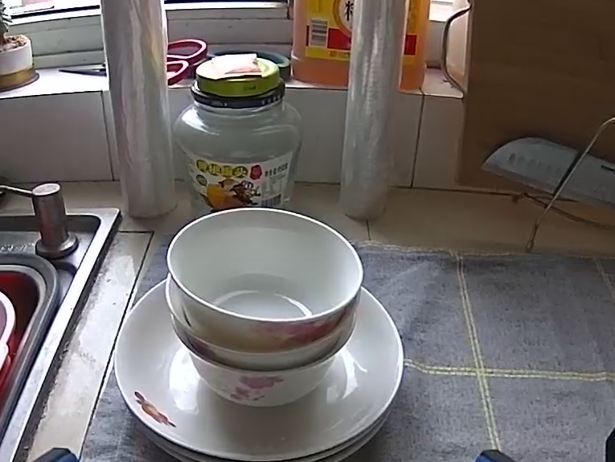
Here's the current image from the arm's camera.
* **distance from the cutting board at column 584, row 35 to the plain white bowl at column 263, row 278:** 39.0 cm
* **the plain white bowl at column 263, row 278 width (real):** 10.7 cm
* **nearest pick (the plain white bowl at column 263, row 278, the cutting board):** The plain white bowl
